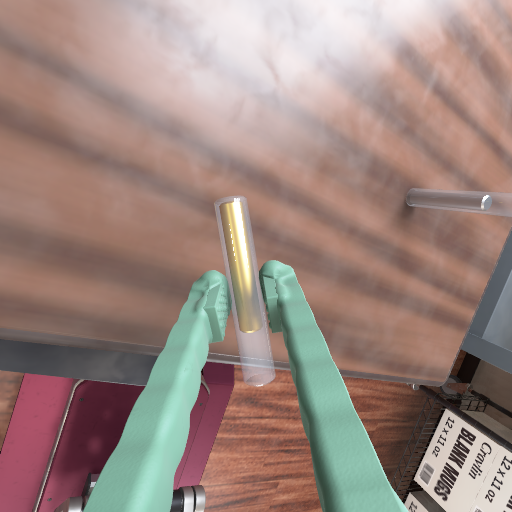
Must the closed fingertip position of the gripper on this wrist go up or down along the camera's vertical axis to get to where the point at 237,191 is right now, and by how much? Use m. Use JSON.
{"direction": "up", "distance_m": 0.067}

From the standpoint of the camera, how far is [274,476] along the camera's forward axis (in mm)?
1380

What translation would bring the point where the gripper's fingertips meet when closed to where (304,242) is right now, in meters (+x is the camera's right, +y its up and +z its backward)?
(0.048, 0.030, -0.102)

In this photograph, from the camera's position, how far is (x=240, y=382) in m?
1.182

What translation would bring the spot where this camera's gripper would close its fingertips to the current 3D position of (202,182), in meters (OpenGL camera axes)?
(-0.032, 0.071, -0.052)

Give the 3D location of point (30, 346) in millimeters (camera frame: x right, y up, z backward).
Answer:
(-226, -91, -315)

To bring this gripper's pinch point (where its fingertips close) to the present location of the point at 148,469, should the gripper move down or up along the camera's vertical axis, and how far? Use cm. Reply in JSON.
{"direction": "down", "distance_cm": 2.8}

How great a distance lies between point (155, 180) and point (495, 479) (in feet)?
5.401

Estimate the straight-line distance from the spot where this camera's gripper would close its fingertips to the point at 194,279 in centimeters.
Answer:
7.8

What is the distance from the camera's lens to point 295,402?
1.329 meters

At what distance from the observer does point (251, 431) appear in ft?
4.142

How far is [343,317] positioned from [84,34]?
0.297 m

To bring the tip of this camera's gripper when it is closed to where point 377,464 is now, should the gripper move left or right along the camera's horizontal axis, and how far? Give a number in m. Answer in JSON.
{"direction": "right", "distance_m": 0.029}

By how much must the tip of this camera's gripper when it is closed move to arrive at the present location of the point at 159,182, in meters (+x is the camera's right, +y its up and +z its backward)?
(-0.059, 0.068, -0.040)

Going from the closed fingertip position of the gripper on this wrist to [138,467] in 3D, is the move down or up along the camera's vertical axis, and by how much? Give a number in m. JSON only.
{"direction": "down", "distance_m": 0.027}

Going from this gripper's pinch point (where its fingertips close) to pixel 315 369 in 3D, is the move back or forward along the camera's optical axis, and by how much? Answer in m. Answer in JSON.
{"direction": "back", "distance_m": 0.085}

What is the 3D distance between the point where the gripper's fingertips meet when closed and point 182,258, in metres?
0.078

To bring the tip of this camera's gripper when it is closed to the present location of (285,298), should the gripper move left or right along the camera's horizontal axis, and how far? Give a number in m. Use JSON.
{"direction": "right", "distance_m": 0.019}

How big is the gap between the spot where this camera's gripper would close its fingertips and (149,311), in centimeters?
9.5

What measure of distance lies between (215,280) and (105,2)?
170mm
